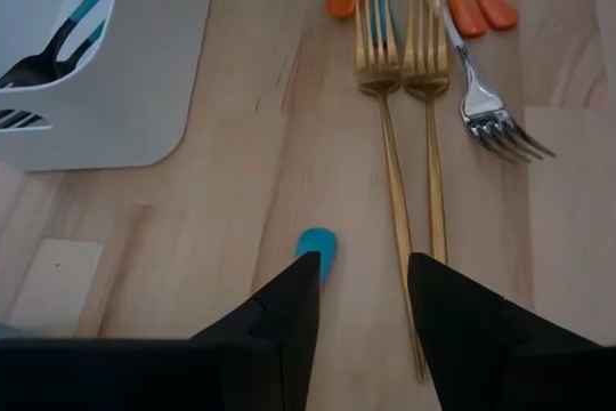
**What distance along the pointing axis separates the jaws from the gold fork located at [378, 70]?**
5.9 inches

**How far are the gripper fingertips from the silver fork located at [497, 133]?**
5.5 inches

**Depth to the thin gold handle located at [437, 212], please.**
7.5 inches

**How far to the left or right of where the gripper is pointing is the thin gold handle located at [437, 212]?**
right 1.6 inches

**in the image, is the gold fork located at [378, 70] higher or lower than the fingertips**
higher

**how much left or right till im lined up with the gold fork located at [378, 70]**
right 0.6 inches

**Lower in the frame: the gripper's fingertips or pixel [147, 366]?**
pixel [147, 366]

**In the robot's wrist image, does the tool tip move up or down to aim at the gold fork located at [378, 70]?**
up

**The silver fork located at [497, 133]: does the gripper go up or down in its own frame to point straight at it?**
up

